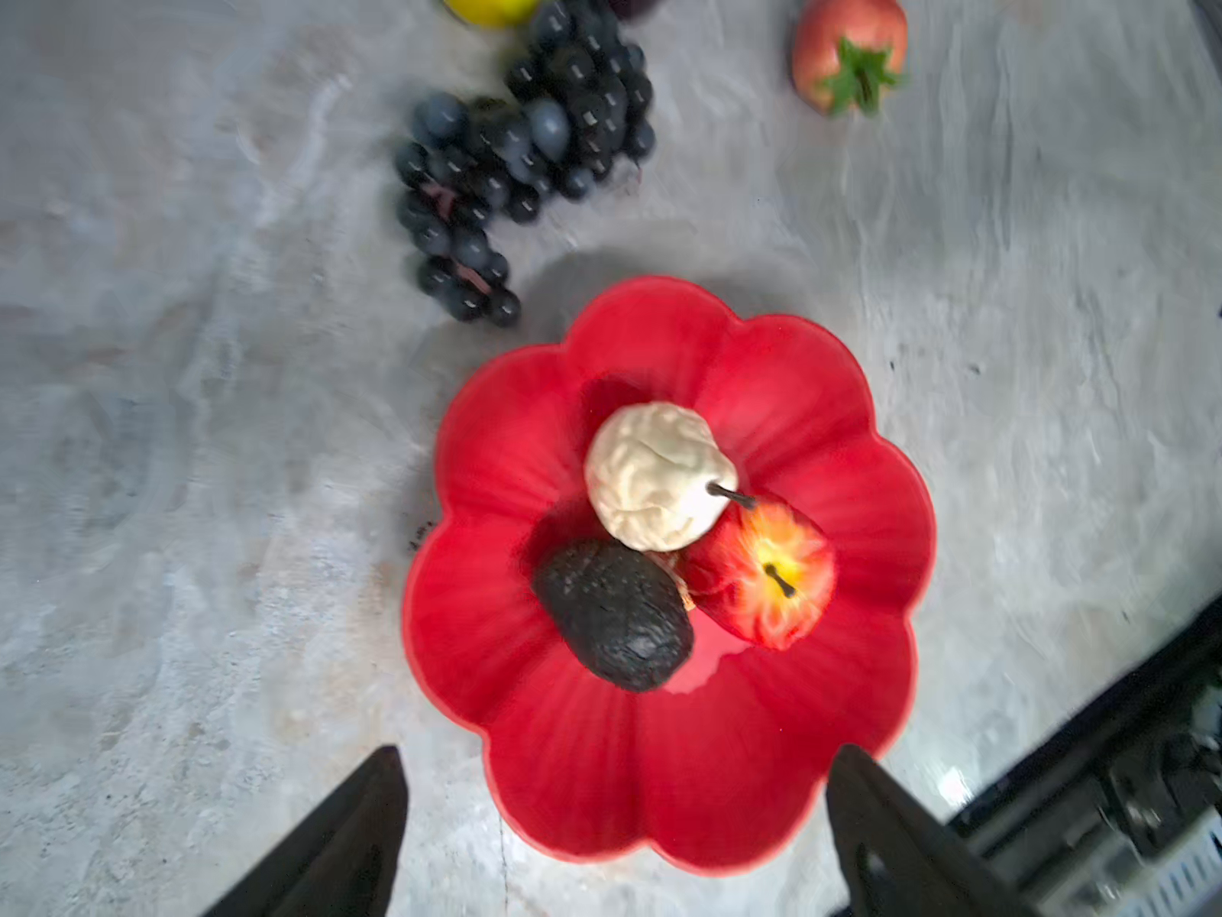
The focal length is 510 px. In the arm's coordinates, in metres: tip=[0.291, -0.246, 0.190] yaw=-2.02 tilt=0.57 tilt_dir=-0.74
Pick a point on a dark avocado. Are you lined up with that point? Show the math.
Dark avocado: pixel (609, 597)
Spot straight below the gripper: (562, 610)
Error right in the picture: about 0.020 m
Error up in the picture: about 0.006 m
Picture right, in the arm's axes = (cos(yaw), sin(yaw)) = (cos(-2.02), sin(-2.02)) = (-0.434, -0.901)
Picture up, in the arm's axes = (-sin(yaw), cos(yaw)) = (0.901, -0.434)
Move = error right * picture right + error up * picture up = 0.020 * (-0.434, -0.901) + 0.006 * (0.901, -0.434) = (-0.003, -0.021) m
Target = tip + move = (0.291, -0.246) + (-0.003, -0.021) = (0.288, -0.267) m
Length of the move = sqrt((-0.003)^2 + (-0.021)^2) = 0.021 m
Lined up (within 0.02 m)? 0.021 >= 0.02, so no
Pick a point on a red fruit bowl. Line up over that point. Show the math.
Red fruit bowl: pixel (690, 769)
Spot straight below the gripper: (562, 610)
Error right in the picture: about 0.066 m
Error up in the picture: about -0.078 m
Picture right, in the arm's axes = (cos(yaw), sin(yaw)) = (cos(-2.02), sin(-2.02)) = (-0.434, -0.901)
Picture up, in the arm's axes = (-sin(yaw), cos(yaw)) = (0.901, -0.434)
Move = error right * picture right + error up * picture up = 0.066 * (-0.434, -0.901) + (-0.078) * (0.901, -0.434) = (-0.099, -0.026) m
Target = tip + move = (0.291, -0.246) + (-0.099, -0.026) = (0.192, -0.272) m
Length of the move = sqrt((-0.099)^2 + (-0.026)^2) = 0.102 m
Lined up before the move (within 0.02 m)? 0.102 >= 0.02, so no
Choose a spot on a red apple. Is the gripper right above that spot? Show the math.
Red apple: pixel (761, 565)
Spot straight below the gripper: (562, 610)
Error right in the picture: about 0.086 m
Error up in the picture: about 0.020 m
Picture right, in the arm's axes = (cos(yaw), sin(yaw)) = (cos(-2.02), sin(-2.02)) = (-0.434, -0.901)
Picture up, in the arm's axes = (-sin(yaw), cos(yaw)) = (0.901, -0.434)
Move = error right * picture right + error up * picture up = 0.086 * (-0.434, -0.901) + 0.020 * (0.901, -0.434) = (-0.019, -0.086) m
Target = tip + move = (0.291, -0.246) + (-0.019, -0.086) = (0.272, -0.332) m
Length of the move = sqrt((-0.019)^2 + (-0.086)^2) = 0.088 m
Lined up (within 0.02 m)? 0.088 >= 0.02, so no
